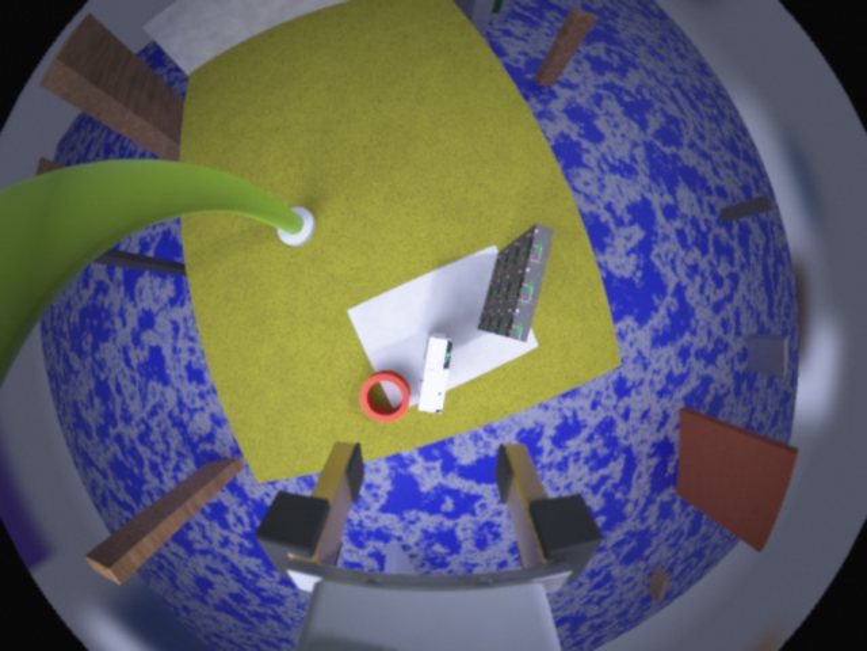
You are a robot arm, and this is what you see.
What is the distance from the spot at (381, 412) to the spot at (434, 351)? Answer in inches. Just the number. 9.5
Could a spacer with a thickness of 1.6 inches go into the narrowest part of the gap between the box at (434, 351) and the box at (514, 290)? yes
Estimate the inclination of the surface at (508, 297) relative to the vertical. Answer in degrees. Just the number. 0
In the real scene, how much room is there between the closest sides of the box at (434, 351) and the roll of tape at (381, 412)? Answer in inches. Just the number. 0.9
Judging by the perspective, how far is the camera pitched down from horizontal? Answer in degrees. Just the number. 86
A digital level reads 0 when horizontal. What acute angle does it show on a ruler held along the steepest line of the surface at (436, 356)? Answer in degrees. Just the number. 0
